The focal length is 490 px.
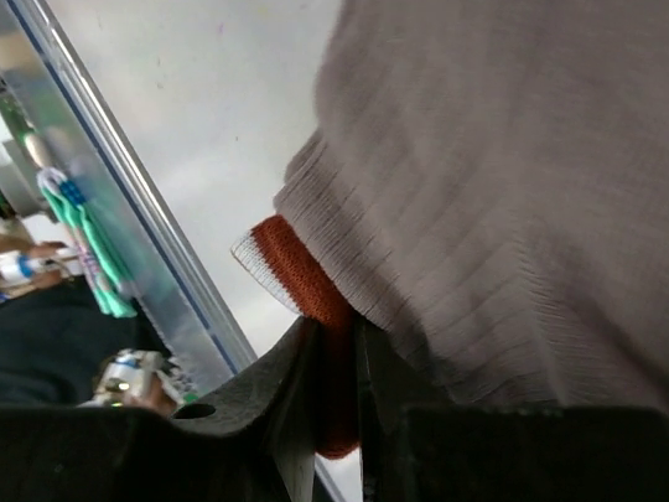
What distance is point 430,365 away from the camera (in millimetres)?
116

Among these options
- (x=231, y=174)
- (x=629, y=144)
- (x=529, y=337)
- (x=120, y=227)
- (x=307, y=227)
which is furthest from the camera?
(x=120, y=227)

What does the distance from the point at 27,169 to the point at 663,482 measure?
1097mm

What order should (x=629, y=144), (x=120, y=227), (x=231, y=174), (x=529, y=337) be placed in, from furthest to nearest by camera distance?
(x=120, y=227) → (x=231, y=174) → (x=529, y=337) → (x=629, y=144)

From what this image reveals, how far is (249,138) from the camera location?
162 mm

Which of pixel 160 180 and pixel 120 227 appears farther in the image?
pixel 120 227

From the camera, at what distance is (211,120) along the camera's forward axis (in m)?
0.181

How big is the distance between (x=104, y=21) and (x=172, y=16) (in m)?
0.083

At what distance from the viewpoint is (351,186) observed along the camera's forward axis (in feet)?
0.376

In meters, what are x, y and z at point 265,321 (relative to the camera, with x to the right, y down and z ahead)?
(-0.036, 0.037, 0.259)

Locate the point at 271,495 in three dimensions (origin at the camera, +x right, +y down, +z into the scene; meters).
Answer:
(-0.009, 0.033, 0.066)

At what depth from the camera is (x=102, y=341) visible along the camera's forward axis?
3.706 feet

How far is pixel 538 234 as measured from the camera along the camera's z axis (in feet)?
0.269

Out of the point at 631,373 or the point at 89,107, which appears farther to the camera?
the point at 89,107

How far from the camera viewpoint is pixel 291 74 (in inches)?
4.84

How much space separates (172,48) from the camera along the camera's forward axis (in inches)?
6.96

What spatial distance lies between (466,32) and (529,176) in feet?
0.082

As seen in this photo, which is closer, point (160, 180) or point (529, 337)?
point (529, 337)

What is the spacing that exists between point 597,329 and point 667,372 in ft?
0.039

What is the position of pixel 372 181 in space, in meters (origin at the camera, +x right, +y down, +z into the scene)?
(0.009, -0.016, 0.109)

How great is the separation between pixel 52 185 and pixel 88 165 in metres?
0.215

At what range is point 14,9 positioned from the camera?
0.363 metres

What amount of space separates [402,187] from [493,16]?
0.040 meters
